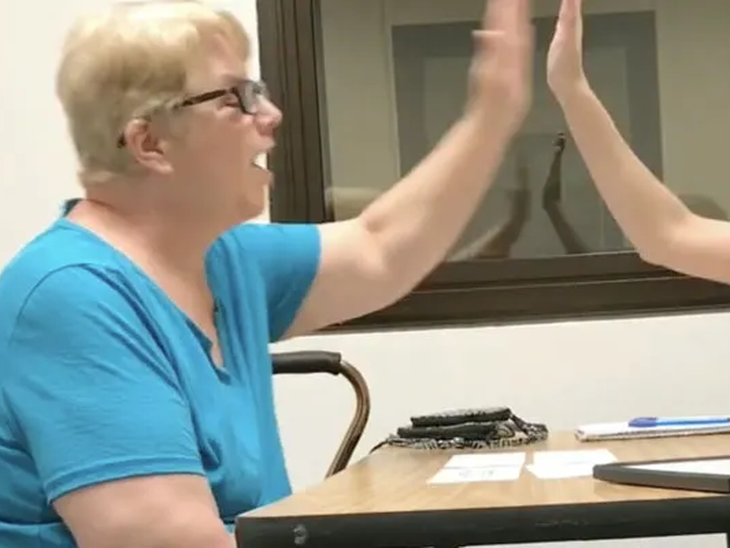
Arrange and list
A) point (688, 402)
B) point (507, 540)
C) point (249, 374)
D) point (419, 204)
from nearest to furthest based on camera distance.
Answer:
point (507, 540) → point (249, 374) → point (419, 204) → point (688, 402)

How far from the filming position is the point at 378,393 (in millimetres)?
2709

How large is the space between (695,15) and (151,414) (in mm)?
1798

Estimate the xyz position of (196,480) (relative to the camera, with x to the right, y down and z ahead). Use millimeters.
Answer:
(-133, 163, 1265)

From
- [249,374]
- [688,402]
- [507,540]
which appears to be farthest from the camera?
[688,402]

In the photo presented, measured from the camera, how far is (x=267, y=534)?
108 centimetres

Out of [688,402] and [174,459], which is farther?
[688,402]

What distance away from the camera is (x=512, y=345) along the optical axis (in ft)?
8.84

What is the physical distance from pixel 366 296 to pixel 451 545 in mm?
748

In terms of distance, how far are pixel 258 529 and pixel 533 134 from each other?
1.83 m

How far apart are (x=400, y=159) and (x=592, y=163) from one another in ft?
2.66

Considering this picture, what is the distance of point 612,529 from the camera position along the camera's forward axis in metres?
1.10

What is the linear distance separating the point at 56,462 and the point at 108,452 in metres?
0.05

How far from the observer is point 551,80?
2.00 metres

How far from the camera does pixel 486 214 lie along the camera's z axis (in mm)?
2826

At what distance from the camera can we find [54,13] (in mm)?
2734

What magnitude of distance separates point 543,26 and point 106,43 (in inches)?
61.0

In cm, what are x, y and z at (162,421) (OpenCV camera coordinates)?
(-16, 12, 126)

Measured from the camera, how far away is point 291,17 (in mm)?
2743

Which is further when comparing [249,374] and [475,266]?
[475,266]

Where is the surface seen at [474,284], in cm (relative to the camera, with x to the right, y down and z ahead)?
(19, 2, 278)

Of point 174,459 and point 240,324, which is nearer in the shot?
point 174,459

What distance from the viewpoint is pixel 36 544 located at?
134cm
